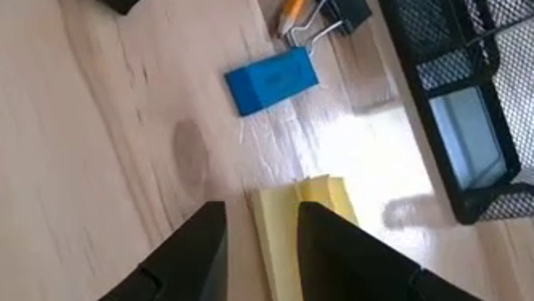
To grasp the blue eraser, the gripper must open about two centimetres.
